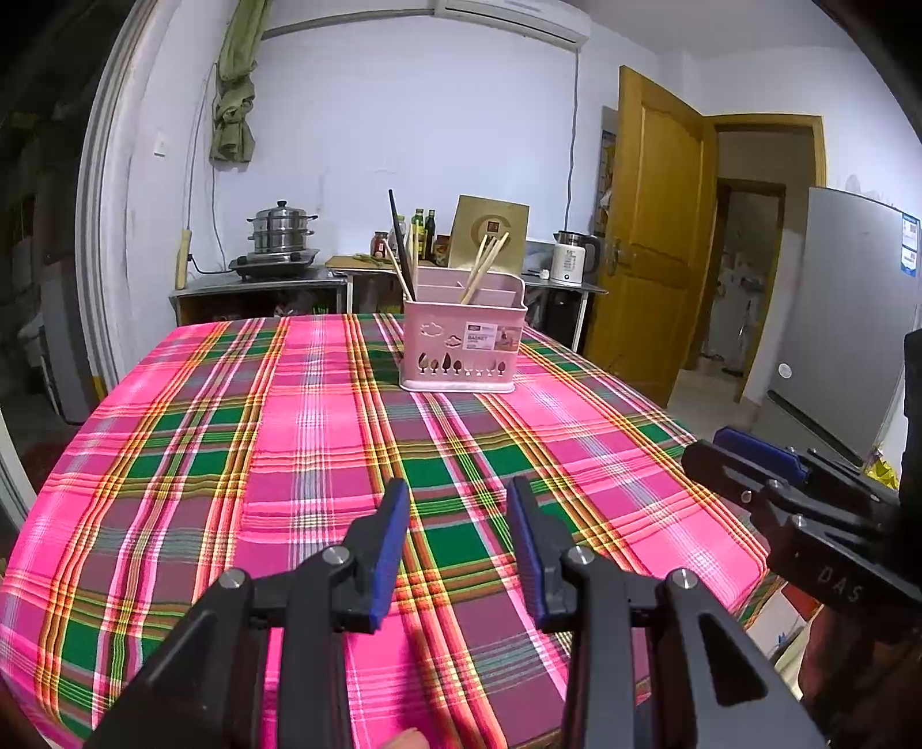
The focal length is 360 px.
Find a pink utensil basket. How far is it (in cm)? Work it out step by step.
Position in the image: (456, 347)
Opposite edges: (403, 328), (521, 336)
Size in pixels = sqrt((521 - 403)^2 + (336 - 328)^2) = 118 px
Physical size ≈ 14.1 cm
Distance = focal length * physical size / size in pixels = 360 * 14.1 / 118 = 43.0 cm
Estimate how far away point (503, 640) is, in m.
0.163
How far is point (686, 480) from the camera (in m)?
0.307
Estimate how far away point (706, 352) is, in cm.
307.1
